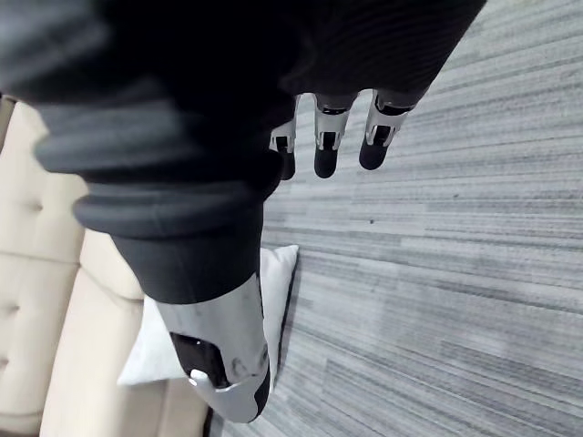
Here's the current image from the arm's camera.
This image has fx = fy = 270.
So how far is the point at (275, 351) from the point at (295, 187)? Report lengths in centimeters. A rough figure will do.
48
How far is the point at (517, 350) from me, looking through this camera? Report lengths in centimeters. A rough figure will do.
45
Which sits closer to the camera, the point at (174, 98) or the point at (295, 187), in this frame?
point at (174, 98)
What's the distance from my viewpoint to the point at (475, 213)? Report lengths in centimeters. A rough figure will do.
52
What's the distance from my viewpoint to the point at (461, 267)? Report lengths in centimeters. A rough figure will do.
52
what is distance of the point at (346, 49) to the camera
Report lengths in centimeters. A rough figure will do.
7
Along the viewing direction, how far away is the point at (275, 351)? Report lengths in centimeters. A rough figure will do.
77
What is the true 3D distance from the point at (517, 350) to the point at (346, 49)? Report lengths in centimeters. A rough figure will do.
58
